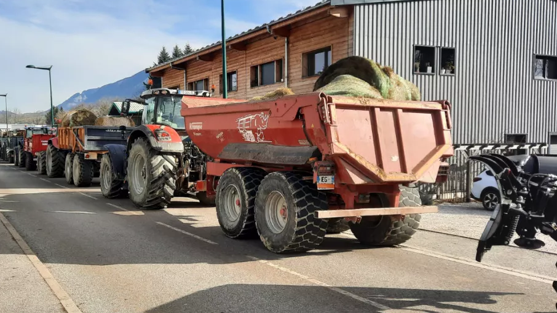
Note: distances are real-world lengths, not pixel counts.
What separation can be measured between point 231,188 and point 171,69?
21398mm

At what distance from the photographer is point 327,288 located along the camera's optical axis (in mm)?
5252

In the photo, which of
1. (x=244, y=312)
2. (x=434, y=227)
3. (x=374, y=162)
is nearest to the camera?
(x=244, y=312)

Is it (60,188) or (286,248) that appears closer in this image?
(286,248)

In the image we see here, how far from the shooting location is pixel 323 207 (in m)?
6.46

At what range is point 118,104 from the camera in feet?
44.6

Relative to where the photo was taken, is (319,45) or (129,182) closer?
(129,182)

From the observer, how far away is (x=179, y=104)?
1197 centimetres

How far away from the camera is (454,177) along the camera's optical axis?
1367cm

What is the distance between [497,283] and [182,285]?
11.1 ft

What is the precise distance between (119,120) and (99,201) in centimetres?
987

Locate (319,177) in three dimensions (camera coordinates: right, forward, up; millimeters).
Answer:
(489, 6073, -247)

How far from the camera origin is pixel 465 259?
676 centimetres

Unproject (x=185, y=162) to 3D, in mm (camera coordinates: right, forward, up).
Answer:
(-1992, 10827, -138)

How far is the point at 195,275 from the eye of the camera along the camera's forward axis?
18.7ft

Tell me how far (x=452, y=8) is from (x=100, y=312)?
50.1ft

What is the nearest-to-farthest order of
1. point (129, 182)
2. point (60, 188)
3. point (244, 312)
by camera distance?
point (244, 312) → point (129, 182) → point (60, 188)

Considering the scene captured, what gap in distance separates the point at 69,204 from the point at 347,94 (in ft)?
23.5

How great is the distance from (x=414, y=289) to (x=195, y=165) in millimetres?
6586

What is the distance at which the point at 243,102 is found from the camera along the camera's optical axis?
8273 mm

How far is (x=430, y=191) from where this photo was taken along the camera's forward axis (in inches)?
515

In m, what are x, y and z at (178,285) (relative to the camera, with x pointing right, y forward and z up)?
(-1.05, 5.30, -1.36)

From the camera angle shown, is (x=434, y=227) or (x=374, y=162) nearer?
(x=374, y=162)
